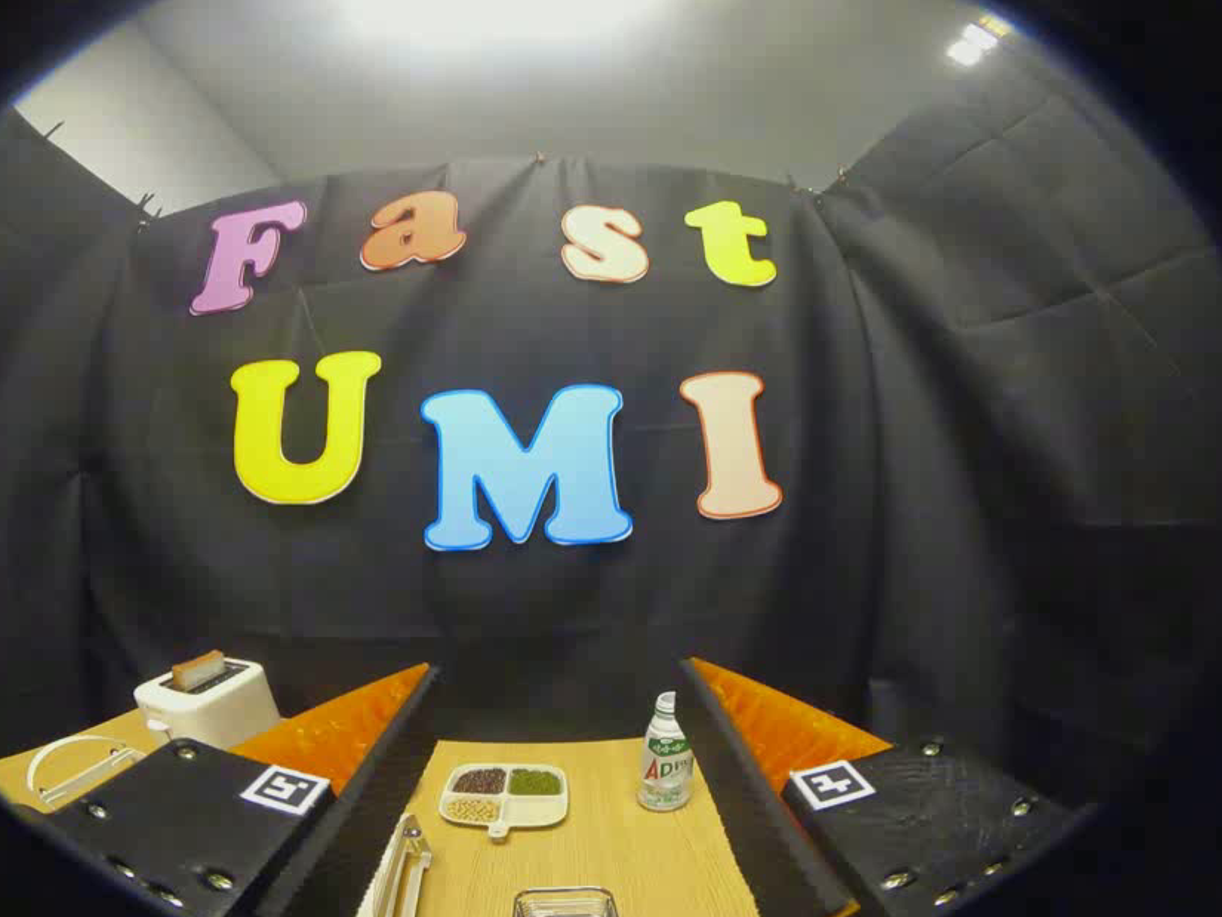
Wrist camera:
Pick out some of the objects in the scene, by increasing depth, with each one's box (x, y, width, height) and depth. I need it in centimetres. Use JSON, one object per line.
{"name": "white divided plate", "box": [438, 763, 132, 78], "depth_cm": 43.0}
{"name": "white toaster", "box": [135, 653, 146, 97], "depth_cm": 43.1}
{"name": "yellow letter U", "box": [231, 351, 150, 153], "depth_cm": 73.5}
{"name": "blue letter M", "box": [421, 384, 211, 167], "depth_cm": 77.5}
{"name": "orange letter a", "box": [360, 191, 107, 80], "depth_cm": 78.5}

